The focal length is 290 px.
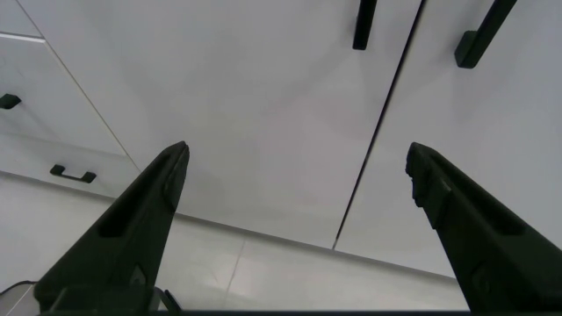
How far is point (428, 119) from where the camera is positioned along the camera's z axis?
275 mm

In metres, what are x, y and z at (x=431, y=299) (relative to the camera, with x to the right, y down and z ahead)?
(0.312, 0.292, 0.581)

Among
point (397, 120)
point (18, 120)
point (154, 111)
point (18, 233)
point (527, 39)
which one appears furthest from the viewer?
point (18, 233)

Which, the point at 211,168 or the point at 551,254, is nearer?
the point at 551,254

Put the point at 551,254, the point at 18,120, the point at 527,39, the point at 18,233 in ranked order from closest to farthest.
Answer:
the point at 551,254, the point at 527,39, the point at 18,120, the point at 18,233

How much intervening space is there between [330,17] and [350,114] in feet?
0.335

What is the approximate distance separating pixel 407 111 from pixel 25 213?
0.954 m

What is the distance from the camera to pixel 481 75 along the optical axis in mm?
229

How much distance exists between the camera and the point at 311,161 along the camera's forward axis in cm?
37.6

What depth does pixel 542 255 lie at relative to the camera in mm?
67

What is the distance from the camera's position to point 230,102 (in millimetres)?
332

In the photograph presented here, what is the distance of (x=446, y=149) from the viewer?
11.69 inches

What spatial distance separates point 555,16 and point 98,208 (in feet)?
2.965

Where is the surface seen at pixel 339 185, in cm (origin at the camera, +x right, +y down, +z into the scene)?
(8.4, 4.0, 40.1)

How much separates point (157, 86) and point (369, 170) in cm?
28.1

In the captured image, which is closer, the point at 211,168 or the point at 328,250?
the point at 211,168

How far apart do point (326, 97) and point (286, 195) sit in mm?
214

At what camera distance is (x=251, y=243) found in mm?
676

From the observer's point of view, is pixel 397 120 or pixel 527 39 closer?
pixel 527 39

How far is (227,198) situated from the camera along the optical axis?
0.543 meters

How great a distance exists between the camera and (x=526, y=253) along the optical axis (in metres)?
0.068

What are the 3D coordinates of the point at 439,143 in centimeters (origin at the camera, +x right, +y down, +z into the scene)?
(16.5, -1.4, 29.4)

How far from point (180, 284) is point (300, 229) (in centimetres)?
32.1
